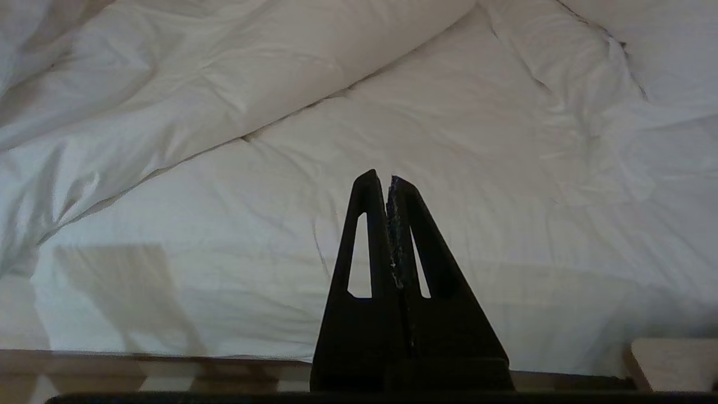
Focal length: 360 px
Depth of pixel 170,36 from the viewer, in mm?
621 mm

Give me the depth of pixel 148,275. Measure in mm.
433 mm

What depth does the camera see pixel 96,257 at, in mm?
431 mm

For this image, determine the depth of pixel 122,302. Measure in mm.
445 mm

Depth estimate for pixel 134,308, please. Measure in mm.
447 mm

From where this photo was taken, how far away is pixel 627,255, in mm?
407 mm

